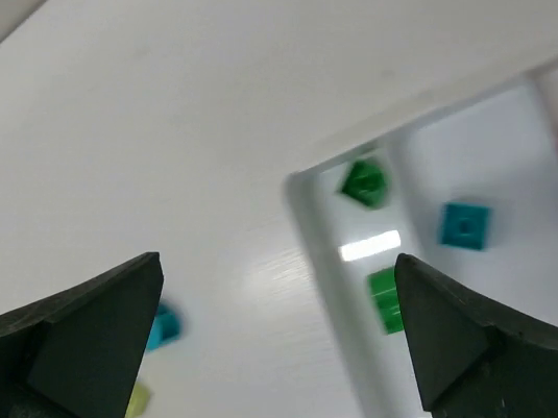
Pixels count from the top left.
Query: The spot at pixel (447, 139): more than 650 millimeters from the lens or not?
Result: no
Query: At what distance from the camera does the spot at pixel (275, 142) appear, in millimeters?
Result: 366 millimeters
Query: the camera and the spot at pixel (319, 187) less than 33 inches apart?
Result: yes
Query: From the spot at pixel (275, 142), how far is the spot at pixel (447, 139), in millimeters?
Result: 145 millimeters
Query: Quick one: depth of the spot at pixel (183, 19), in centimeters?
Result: 41.1 centimeters
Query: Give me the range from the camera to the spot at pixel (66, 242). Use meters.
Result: 0.498 meters
